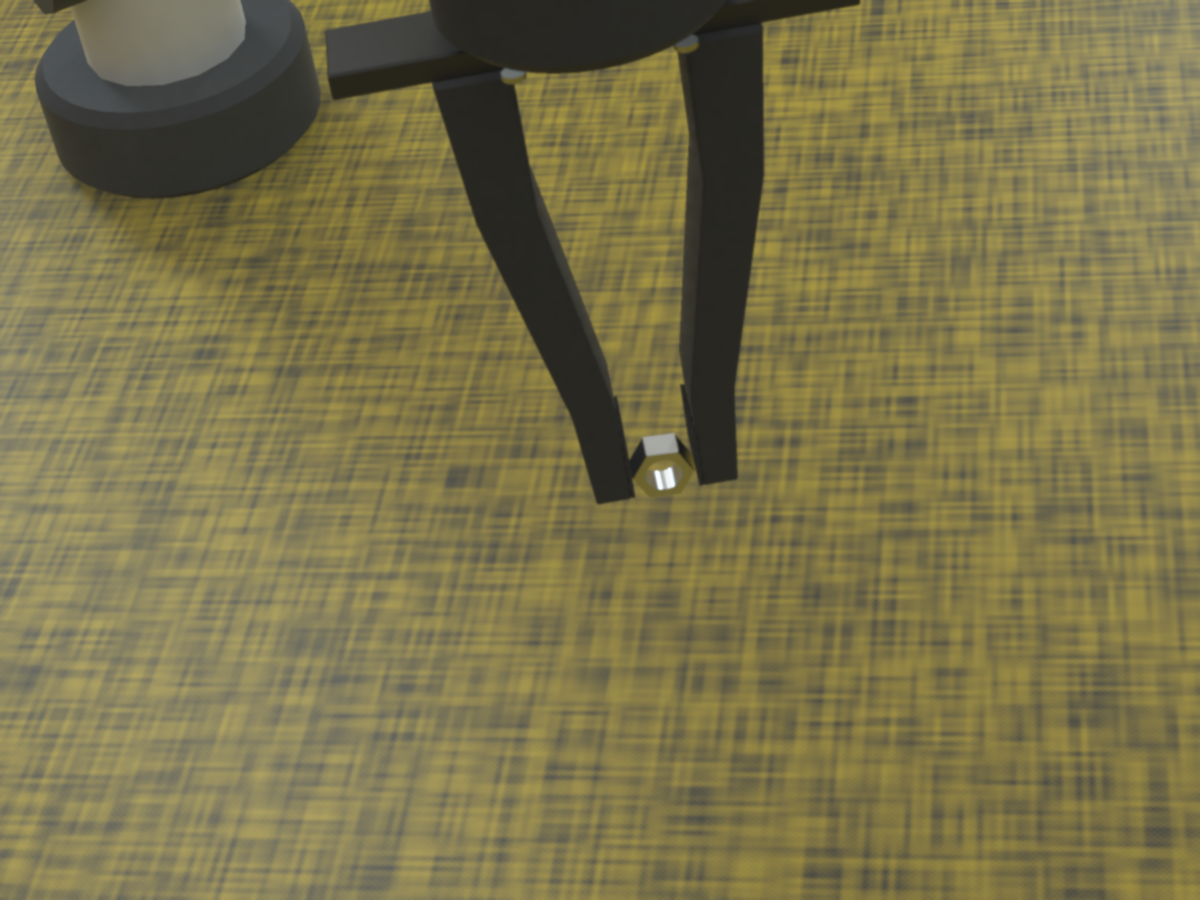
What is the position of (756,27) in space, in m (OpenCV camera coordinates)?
(0.031, -0.084, 0.489)

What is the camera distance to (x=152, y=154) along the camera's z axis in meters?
0.818

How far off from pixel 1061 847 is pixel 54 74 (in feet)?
1.485

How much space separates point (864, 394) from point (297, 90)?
0.245 m

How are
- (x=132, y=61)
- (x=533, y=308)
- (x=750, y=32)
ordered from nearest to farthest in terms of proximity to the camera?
(x=750, y=32), (x=533, y=308), (x=132, y=61)

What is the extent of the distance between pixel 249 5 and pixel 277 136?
0.055 metres

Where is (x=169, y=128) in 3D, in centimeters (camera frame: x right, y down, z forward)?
(-14.3, -10.7, 81.2)

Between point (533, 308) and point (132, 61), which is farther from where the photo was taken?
point (132, 61)

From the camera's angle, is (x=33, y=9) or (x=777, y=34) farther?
(x=33, y=9)

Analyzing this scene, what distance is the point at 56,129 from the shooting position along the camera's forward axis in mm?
834

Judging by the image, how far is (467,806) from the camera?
61.0 cm

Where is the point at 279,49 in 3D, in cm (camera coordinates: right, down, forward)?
(-10.9, -13.6, 83.1)

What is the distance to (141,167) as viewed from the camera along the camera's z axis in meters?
0.822

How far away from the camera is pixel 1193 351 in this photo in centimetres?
70.5

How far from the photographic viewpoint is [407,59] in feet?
1.596

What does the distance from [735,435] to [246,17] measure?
0.366 metres

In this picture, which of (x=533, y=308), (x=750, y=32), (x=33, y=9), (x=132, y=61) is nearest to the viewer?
(x=750, y=32)

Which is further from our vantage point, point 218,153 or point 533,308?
point 218,153

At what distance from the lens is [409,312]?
76.8 cm

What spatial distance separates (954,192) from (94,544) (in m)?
0.290

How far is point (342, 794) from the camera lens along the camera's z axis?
61.8cm

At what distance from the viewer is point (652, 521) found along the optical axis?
0.680m
